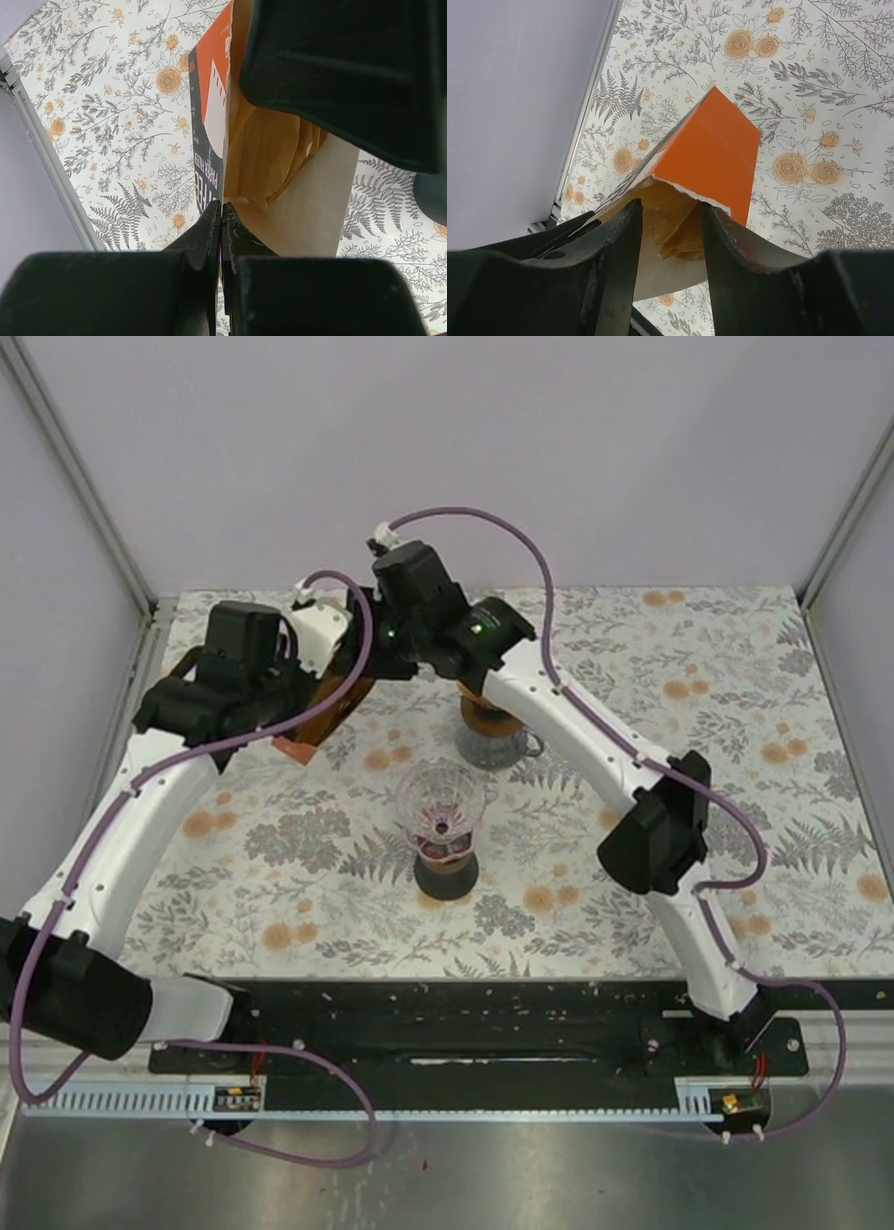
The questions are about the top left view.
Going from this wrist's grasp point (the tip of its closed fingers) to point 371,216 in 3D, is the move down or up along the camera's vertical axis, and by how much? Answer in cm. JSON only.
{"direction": "down", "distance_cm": 3.7}

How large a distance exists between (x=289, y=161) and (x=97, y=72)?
1.320 feet

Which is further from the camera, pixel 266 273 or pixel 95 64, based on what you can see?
pixel 95 64

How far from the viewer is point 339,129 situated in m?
0.078

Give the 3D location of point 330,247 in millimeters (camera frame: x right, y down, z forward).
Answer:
(58, 42, 148)

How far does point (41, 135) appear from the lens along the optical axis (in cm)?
49.6

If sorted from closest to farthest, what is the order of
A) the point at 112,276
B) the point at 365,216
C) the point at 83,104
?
1. the point at 112,276
2. the point at 365,216
3. the point at 83,104

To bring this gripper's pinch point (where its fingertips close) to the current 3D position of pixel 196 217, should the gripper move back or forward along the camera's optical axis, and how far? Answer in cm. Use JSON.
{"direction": "forward", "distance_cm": 25.6}

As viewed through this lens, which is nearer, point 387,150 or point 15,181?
point 387,150

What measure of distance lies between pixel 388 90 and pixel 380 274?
4.6 centimetres

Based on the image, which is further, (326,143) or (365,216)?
(365,216)

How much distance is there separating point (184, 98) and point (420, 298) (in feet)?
1.319

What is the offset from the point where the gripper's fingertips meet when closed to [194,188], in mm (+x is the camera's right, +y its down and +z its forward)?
(-41, 6, 252)

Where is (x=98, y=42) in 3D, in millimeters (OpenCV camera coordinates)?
(-202, -204, 433)

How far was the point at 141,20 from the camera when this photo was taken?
409 millimetres

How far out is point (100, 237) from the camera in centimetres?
45.8

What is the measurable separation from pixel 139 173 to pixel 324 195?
0.336 meters

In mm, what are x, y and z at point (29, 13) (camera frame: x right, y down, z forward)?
(-336, -271, 465)

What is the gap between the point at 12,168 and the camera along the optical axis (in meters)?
0.477

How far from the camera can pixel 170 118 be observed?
0.407m

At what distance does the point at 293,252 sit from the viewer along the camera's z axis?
17.0cm

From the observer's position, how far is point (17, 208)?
45.4cm

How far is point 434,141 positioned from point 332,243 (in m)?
0.105

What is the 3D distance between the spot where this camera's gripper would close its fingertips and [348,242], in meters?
0.266

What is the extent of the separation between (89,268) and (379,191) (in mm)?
366

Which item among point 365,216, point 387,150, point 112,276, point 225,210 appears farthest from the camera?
point 365,216

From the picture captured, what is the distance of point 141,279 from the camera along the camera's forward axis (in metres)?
0.032
